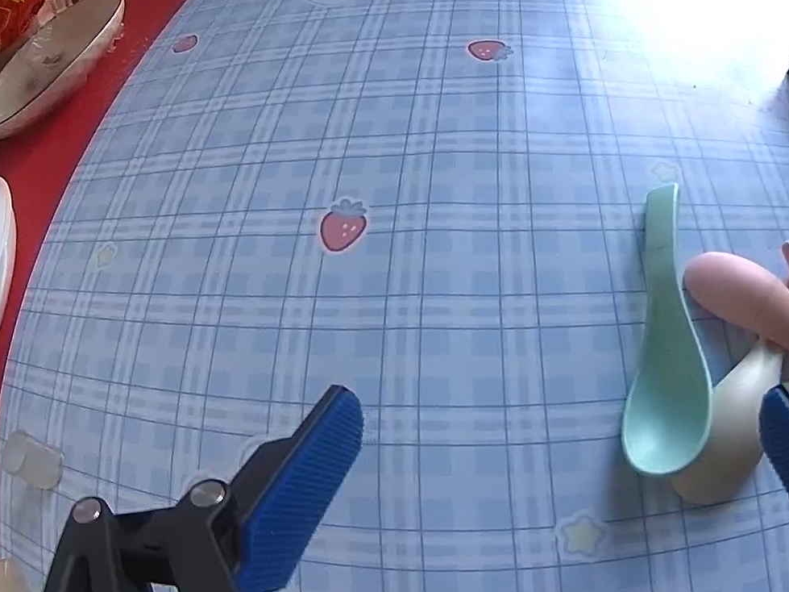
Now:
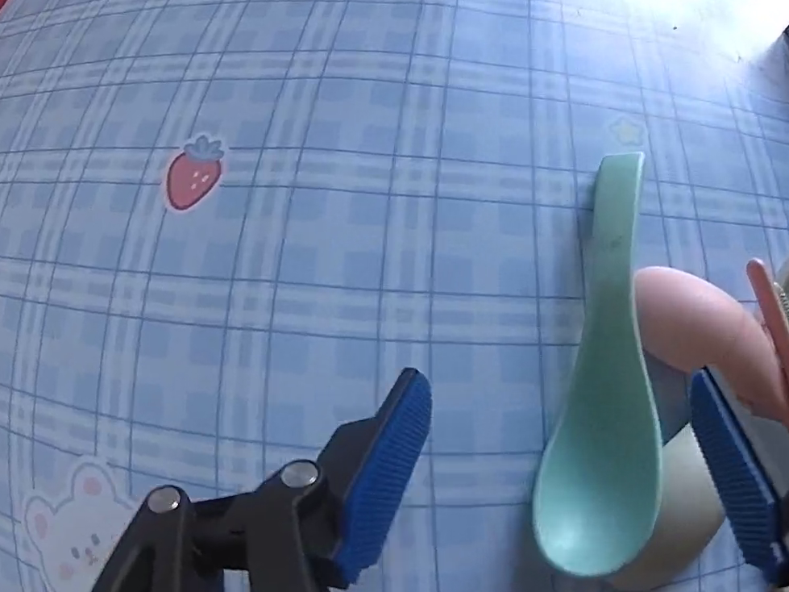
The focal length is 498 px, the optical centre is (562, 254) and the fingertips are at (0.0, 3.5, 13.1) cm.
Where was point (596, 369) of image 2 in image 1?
[658, 339]
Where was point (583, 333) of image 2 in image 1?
[647, 314]
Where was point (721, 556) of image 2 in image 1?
[773, 479]
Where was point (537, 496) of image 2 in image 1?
[624, 431]
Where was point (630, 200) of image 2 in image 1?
[669, 218]
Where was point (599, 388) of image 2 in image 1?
[662, 346]
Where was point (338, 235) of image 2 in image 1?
[465, 261]
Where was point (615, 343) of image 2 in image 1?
[670, 319]
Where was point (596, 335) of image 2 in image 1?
[655, 314]
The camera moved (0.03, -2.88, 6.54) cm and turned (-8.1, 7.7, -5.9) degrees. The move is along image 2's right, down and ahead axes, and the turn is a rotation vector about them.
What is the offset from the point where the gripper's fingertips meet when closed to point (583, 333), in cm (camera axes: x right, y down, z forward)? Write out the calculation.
Match in image 1: (647, 314)
Lens distortion: small
Without the rotation = (647, 314) rotated by (8.1, -7.7, 5.9) degrees = (576, 248)
Shift in y = 248 - 333 = -85 px
Pixels from centre = 248 - 254 = -6 px
Depth = (focal length × move down - pixels from centre × move ahead) / shift = (498 × (-2.88) - (-6) × 6.54) / (-85) = (-1434.24 - (-39.24)) / (-85) = -1395 / (-85) = 16.4 cm
Right of the camera = (x - centre x) × depth / focal length = (583 - 562) × 16.4 / 498 = 0.7 cm
Down from the camera = (y - centre y) × depth / focal length = (333 - 254) × 16.4 / 498 = 2.6 cm
From the fingertips = (right, down, depth) - fingertips = (0.7, 2.6, 16.4) - (0.0, 3.5, 13.1) = (0.7, -0.9, 3.3) cm
Between the fingers? no
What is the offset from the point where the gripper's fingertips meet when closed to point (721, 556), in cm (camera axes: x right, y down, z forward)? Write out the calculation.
Match in image 1: (773, 479)
Lens distortion: too large to triangulate
Depth by eye ≈ 14.7 cm
Right of the camera ≈ 5.7 cm
Down from the camera ≈ 10.7 cm
From the fingertips = (right, down, depth) - fingertips = (5.7, 10.7, 14.7) - (0.0, 3.5, 13.1) = (5.7, 7.2, 1.6) cm
Between the fingers? no
